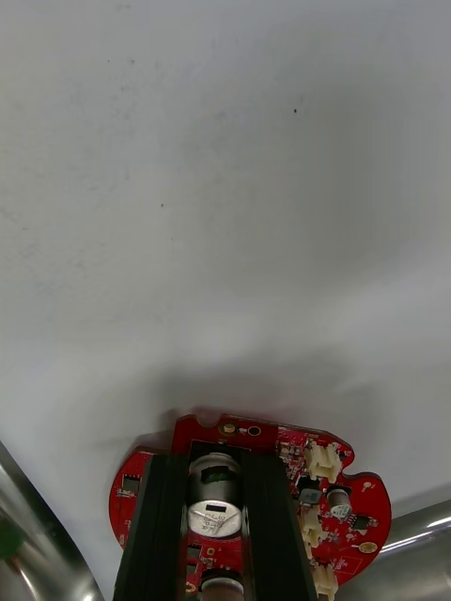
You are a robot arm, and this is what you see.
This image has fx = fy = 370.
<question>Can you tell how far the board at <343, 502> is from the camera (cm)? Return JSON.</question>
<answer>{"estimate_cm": 10.6}</answer>
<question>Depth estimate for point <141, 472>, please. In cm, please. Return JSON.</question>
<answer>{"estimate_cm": 11.3}</answer>
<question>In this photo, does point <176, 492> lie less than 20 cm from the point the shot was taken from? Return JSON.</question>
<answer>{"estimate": true}</answer>
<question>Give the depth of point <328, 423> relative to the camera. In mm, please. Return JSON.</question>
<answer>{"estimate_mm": 123}</answer>
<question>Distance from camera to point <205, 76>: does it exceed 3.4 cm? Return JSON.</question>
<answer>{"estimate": true}</answer>
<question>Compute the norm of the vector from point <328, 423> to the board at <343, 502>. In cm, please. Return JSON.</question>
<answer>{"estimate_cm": 2.4}</answer>
